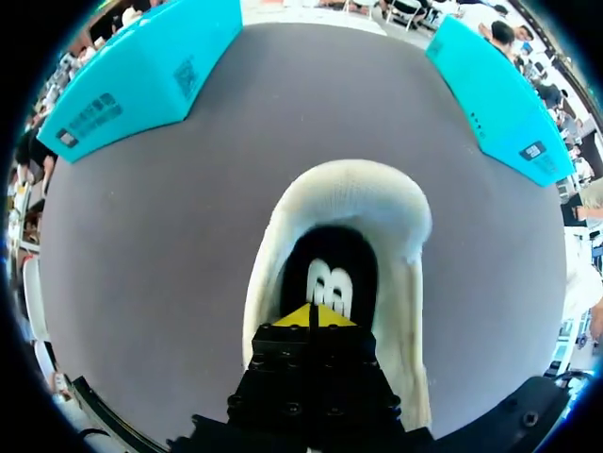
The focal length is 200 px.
Query: Camera-to-pixel x=394, y=125 range, in centimetres?
Result: ~19.1 centimeters
Query: How far does pixel x=305, y=291 lie from the point of view of this shot, in centimetres?
Result: ~12.0 centimeters
Query: How far does pixel x=227, y=193 lie from the point of view of this shot, in centimetres?
Result: ~15.9 centimeters
Query: Pixel x=226, y=310 is how far from pixel x=259, y=81, in centimetres?
Result: ~25.6 centimeters
Query: What's the z-distance of pixel x=225, y=195 from the camera, in centimetres?
Result: ~15.9 centimeters
Query: How far are pixel x=394, y=125 and pixel x=225, y=195 from each other, in centimetres?
Result: ~19.3 centimeters
Query: Give the depth of pixel x=231, y=392 relative to the camera. Use centimetres.
Result: ~12.9 centimeters
